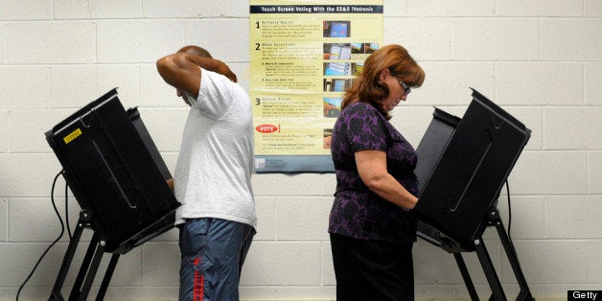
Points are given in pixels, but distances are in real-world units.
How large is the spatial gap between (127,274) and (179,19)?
1145 mm

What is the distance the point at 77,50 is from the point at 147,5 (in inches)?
14.5

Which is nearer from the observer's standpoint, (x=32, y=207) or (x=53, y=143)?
(x=53, y=143)

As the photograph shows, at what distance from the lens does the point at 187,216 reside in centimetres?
176

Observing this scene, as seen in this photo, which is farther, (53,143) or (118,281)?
(118,281)

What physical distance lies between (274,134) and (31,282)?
4.11ft

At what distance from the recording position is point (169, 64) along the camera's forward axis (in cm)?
171

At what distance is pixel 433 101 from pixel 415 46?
0.25 metres

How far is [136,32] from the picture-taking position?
271 cm

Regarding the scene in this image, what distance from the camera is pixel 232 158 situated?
182cm

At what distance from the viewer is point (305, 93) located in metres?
2.68

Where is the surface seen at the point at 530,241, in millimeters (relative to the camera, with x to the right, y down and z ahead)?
(1014, 400, 2705)

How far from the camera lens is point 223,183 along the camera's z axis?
1.79 metres

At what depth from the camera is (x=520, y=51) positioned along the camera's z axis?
2707mm

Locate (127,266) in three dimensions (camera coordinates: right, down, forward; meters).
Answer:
(-0.76, 0.51, 2.69)

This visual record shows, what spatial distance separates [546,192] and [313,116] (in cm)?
108

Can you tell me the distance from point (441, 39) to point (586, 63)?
2.13ft

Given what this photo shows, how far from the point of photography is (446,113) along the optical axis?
7.76 ft

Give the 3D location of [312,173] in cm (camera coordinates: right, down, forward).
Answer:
(5, 10, 269)

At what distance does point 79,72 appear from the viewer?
2.71 metres
